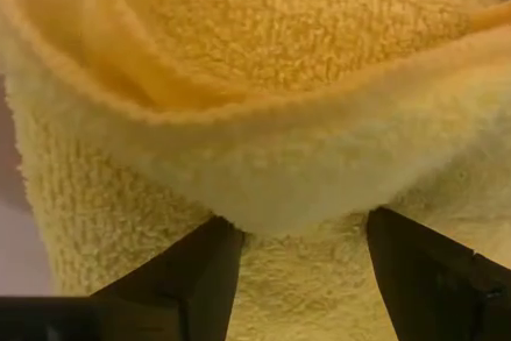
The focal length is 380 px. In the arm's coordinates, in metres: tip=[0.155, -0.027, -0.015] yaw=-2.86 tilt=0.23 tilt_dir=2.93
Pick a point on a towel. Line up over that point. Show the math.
Towel: at (295, 194)
Spot straight below the gripper: (304, 219)
Offset right in the image ≈ -0.006 m
Offset up in the image ≈ 0.015 m
Image right, in the arm's axes = (cos(yaw), sin(yaw)) = (cos(-2.86), sin(-2.86)) = (-0.961, -0.278)
Image up, in the arm's axes = (-sin(yaw), cos(yaw)) = (0.278, -0.961)
Move = offset right × image right + offset up × image up = -0.006 × (-0.961, -0.278) + 0.015 × (0.278, -0.961) = (0.010, -0.013) m
Goal = tip + move = (0.155, -0.027) + (0.010, -0.013) = (0.165, -0.040) m
Distance to move = √(0.010² + (-0.013)²) = 0.016 m
Lined up already (within 0.02 m)? 0.016 < 0.02, so yes
